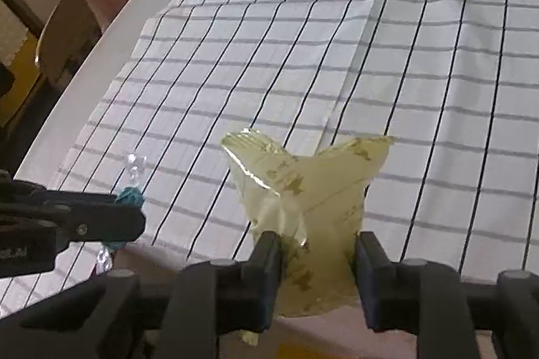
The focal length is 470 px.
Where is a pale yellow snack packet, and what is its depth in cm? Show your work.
Pixel: (309, 200)
Opposite edges: (297, 316), (305, 157)
Apparent size = √((305 − 297)² + (316 − 157)²) = 159 px
True size ≈ 4.9 cm
Distance from the camera = focal length × true size / apparent size = 470 × 4.9 / 159 = 14.5 cm
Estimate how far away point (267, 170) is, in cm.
14.2
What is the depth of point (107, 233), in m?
0.203
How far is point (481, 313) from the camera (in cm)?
8.6
